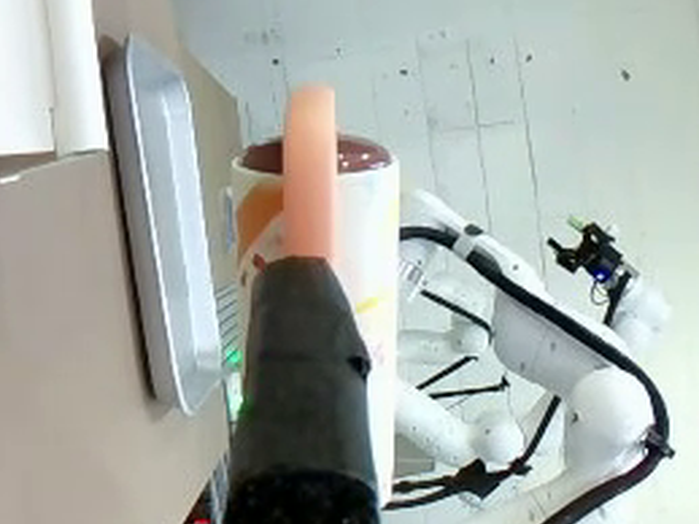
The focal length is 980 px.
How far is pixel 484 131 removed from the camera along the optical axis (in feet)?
13.155

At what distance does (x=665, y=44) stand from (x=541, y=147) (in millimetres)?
694

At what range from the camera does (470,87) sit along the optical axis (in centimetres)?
400.3

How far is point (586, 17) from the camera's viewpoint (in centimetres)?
393.0

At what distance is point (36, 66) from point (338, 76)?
144.26 inches

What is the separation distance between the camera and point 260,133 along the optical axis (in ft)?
13.418

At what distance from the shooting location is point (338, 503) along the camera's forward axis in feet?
0.353

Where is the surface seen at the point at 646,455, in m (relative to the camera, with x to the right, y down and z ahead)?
(0.354, 0.222, 1.108)

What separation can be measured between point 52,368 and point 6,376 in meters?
0.086

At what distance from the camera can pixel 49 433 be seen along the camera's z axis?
588mm

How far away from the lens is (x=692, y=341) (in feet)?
12.950

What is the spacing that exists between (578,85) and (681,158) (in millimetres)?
522

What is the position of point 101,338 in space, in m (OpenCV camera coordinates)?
(-0.191, 0.059, 0.736)

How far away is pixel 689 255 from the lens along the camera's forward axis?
3935 mm

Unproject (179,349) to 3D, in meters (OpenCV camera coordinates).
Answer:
(-0.179, 0.092, 1.020)

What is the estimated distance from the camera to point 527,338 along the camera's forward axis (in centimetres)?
125.7

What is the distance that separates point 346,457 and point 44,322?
21.05 inches
